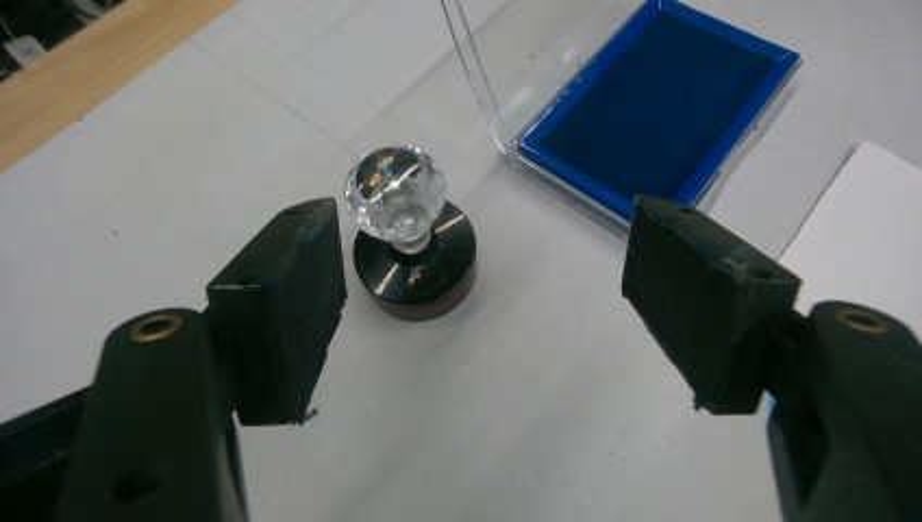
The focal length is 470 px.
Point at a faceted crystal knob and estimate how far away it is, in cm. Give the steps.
Location: (394, 181)
Edges: (373, 236), (419, 150)
Span in the image = √((419 − 373)² + (236 − 150)²) = 98 px
True span ≈ 3.3 cm
Depth = focal length × true span / span in the image = 470 × 3.3 / 98 = 15.8 cm
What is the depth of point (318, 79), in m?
0.273
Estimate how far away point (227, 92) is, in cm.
27.4
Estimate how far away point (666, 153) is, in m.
0.221
